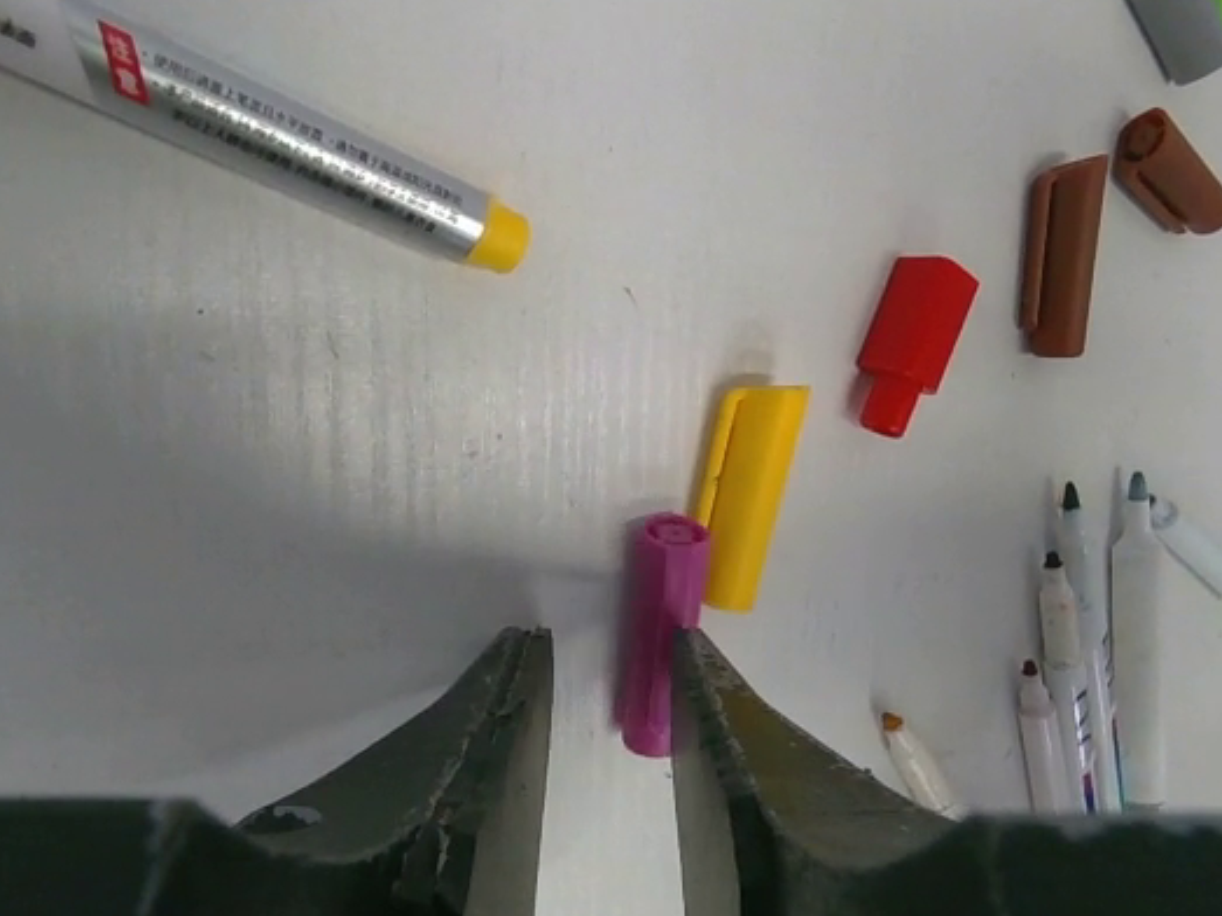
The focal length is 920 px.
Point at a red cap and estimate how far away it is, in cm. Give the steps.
Position in the image: (921, 314)
Edges: (875, 431), (943, 257)
Apparent size = √((943 - 875)² + (431 - 257)²) = 187 px
Physical size ≈ 3.4 cm
Distance from the camera = focal length × physical size / apparent size = 920 × 3.4 / 187 = 16.7 cm
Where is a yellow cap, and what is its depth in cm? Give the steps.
Position in the image: (760, 419)
Edges: (711, 603), (768, 386)
Apparent size = √((768 - 711)² + (603 - 386)²) = 224 px
Physical size ≈ 4.0 cm
Distance from the camera = focal length × physical size / apparent size = 920 × 4.0 / 224 = 16.4 cm
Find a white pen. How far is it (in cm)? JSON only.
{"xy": [1134, 554], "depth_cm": 24.1}
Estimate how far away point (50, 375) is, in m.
0.11
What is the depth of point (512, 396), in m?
0.14
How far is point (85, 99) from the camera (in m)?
0.10
